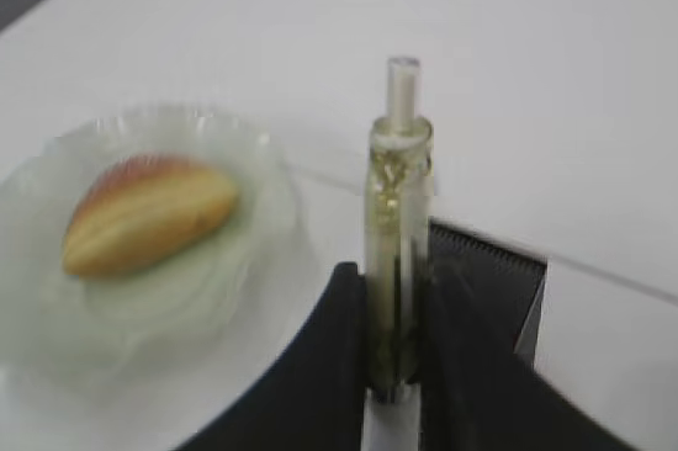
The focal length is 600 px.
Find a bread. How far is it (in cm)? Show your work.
Pixel: (152, 206)
Endpoints: (118, 164), (165, 257)
Span in the image = √((165 − 118)² + (257 − 164)²) = 104 px
Real span ≈ 7.1 cm
Depth = focal length × real span / span in the image = 600 × 7.1 / 104 = 41.0 cm
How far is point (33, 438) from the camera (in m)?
0.362
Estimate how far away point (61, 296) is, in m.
0.423
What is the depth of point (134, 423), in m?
0.363
